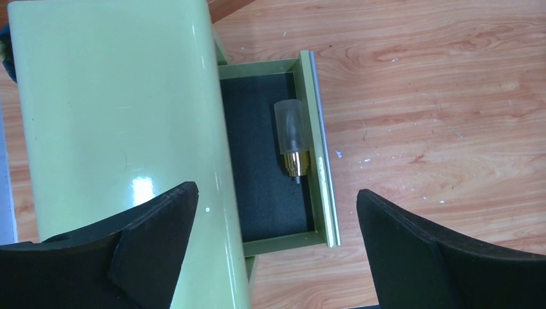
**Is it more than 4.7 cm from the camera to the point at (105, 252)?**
yes

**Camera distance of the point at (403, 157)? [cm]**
The point at (403, 157) sits about 40.3 cm away.

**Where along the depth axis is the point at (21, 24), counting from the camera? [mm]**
I'd estimate 202 mm.

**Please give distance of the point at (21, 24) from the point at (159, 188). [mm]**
I'd say 156 mm.

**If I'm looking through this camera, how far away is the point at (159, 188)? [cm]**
Estimated at 21.5 cm.

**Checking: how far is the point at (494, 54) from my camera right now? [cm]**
Maybe 40.4 cm.

